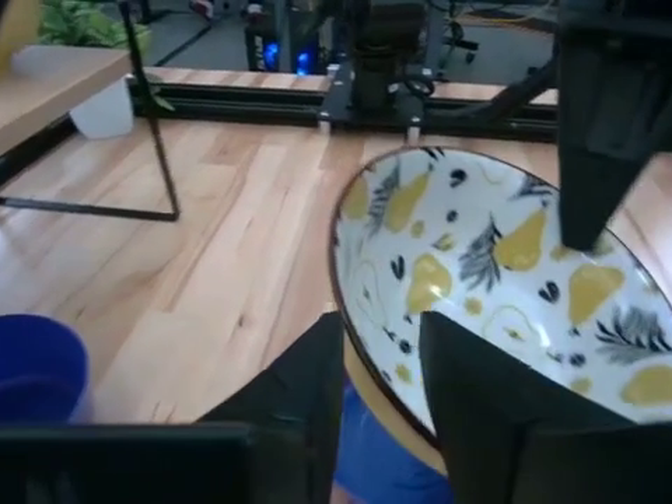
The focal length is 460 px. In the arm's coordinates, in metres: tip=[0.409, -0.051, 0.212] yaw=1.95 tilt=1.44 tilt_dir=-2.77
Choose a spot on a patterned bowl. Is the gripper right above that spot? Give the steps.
Patterned bowl: at (448, 249)
Where the gripper would land: (383, 373)
Error right in the image: about 0.035 m
Error up in the image: about 0.084 m
Image right, in the arm's axes = (cos(yaw), sin(yaw)) = (cos(1.95), sin(1.95)) = (-0.370, 0.929)
Image up, in the arm's axes = (-sin(yaw), cos(yaw)) = (-0.929, -0.370)
Move = error right * image right + error up * image up = 0.035 * (-0.370, 0.929) + 0.084 * (-0.929, -0.370) = (-0.091, 0.001) m
Goal = tip + move = (0.409, -0.051) + (-0.091, 0.001) = (0.318, -0.050) m
Length of the move = sqrt((-0.091)^2 + 0.001^2) = 0.091 m
Lined up (within 0.02 m)? 0.091 >= 0.02, so no
